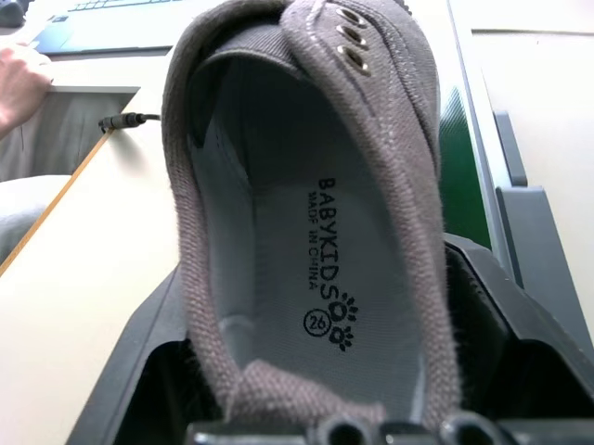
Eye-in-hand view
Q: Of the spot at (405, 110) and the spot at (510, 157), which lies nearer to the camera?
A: spot at (405, 110)
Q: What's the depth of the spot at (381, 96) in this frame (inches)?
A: 2.6
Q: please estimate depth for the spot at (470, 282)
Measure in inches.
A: 2.7
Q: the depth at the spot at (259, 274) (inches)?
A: 3.9
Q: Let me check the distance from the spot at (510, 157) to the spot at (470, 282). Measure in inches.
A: 3.9
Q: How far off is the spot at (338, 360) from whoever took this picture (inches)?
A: 3.5
